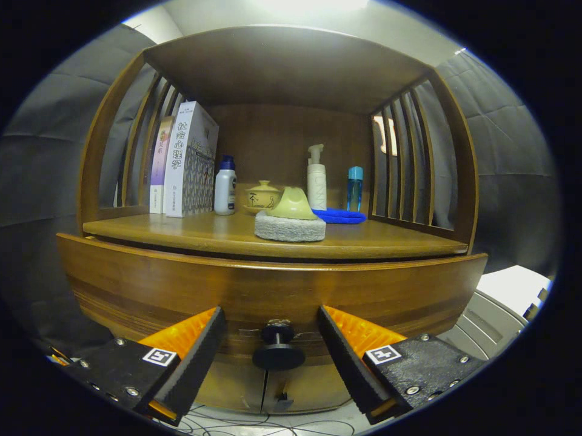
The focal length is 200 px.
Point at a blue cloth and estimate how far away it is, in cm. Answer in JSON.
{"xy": [333, 215], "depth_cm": 35.8}
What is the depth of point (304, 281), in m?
0.144
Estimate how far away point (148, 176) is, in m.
0.330
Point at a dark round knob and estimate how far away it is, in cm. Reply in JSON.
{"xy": [279, 356], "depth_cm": 10.8}
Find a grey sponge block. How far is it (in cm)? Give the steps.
Position in the image: (273, 227)
Edges: (254, 223), (324, 233)
Apparent span = √((324 − 254)² + (233 − 223)²) = 71 px
True span ≈ 7.2 cm
Distance = focal length × true span ÷ apparent span = 200 × 7.2 ÷ 71 = 20.3 cm
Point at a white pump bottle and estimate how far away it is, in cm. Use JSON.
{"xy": [316, 170], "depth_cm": 42.5}
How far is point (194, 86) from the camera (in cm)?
35.5
